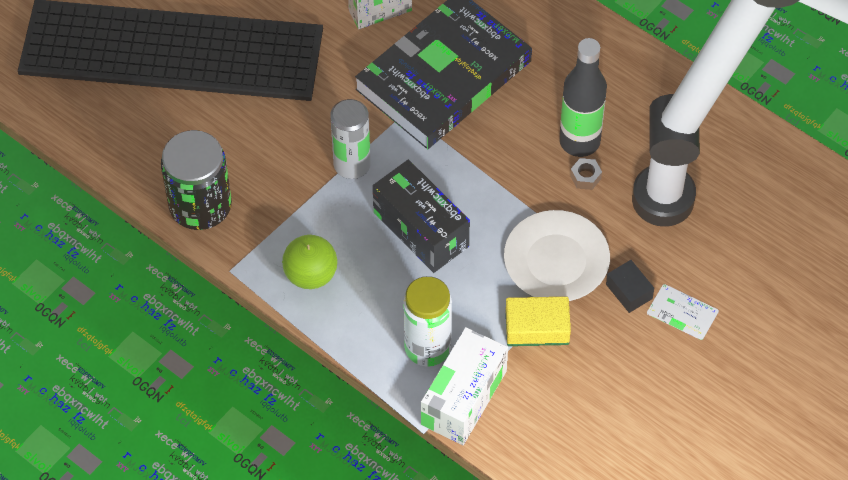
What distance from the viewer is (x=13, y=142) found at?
4282 mm

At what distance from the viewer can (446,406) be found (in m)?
3.079

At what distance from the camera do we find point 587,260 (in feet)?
10.724

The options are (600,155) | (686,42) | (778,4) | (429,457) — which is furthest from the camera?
(686,42)

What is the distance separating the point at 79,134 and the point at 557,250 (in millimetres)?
713

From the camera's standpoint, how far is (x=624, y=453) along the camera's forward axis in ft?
10.256

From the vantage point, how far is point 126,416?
13.124ft

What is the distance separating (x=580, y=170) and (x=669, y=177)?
0.169 meters

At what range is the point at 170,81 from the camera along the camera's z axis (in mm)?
3414

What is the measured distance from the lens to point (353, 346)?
3.207m

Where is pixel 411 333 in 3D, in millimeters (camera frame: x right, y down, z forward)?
(-17, 125, 3121)

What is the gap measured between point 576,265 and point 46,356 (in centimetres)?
118.7

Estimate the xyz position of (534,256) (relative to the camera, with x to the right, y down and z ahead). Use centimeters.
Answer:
(15.5, 2.3, 327.3)

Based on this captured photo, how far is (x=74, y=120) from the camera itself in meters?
3.397

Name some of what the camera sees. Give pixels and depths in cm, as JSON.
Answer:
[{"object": "card", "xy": [682, 312], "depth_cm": 323.3}, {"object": "book", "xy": [443, 70], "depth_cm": 339.6}]

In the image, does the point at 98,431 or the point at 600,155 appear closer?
the point at 600,155

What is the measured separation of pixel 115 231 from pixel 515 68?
105.6 centimetres

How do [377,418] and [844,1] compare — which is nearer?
[844,1]
